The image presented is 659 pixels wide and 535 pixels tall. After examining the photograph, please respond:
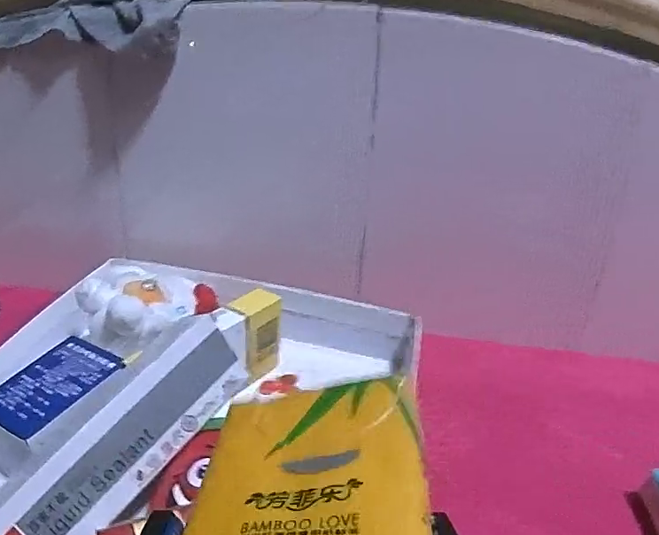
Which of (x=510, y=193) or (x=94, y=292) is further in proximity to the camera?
(x=510, y=193)

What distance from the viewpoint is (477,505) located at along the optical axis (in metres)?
0.278

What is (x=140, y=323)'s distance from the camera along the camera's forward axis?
0.323m

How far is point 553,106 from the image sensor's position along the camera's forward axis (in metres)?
0.359

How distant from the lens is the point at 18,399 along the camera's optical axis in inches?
9.60

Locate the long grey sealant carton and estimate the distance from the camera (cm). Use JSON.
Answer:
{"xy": [119, 461], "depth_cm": 22.0}

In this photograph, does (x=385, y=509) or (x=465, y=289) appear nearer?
(x=385, y=509)

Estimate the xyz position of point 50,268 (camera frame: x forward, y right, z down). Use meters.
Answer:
(0.450, -0.251, -0.008)

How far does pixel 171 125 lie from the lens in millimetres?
391

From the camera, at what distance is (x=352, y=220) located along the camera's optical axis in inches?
16.18

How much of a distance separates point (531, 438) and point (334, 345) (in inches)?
6.22

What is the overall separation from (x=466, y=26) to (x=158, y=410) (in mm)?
311

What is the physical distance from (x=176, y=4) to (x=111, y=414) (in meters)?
0.283

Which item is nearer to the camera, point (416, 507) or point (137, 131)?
point (416, 507)

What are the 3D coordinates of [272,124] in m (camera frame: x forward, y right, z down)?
(0.386, -0.040, -0.105)

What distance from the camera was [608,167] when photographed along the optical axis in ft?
1.216

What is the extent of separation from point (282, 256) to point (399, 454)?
332mm

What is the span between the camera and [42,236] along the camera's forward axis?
0.437 meters

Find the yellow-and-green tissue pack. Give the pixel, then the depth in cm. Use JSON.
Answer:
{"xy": [313, 523], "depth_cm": 8.8}
